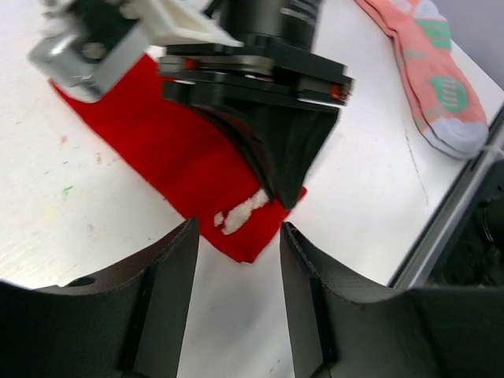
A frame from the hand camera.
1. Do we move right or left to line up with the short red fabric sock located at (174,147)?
left
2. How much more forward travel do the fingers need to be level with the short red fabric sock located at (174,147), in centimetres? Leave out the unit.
9.1
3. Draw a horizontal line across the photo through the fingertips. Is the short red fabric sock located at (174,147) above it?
yes
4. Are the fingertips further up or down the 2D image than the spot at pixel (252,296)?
up
